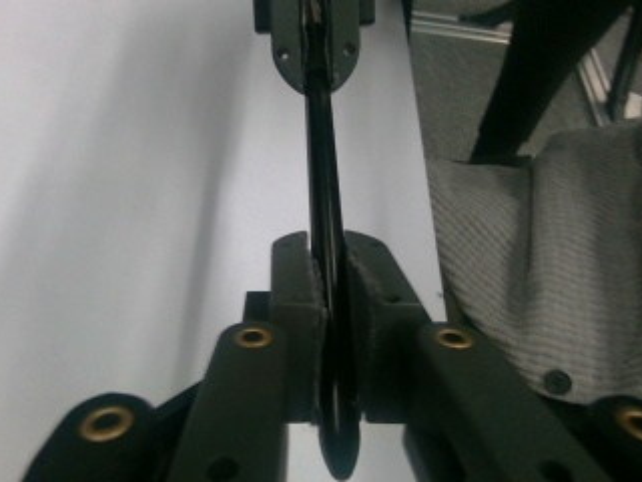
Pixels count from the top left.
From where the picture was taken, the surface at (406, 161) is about 0.25 m away.
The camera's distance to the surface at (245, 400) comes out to 0.06 m.
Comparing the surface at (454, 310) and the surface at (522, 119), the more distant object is the surface at (522, 119).
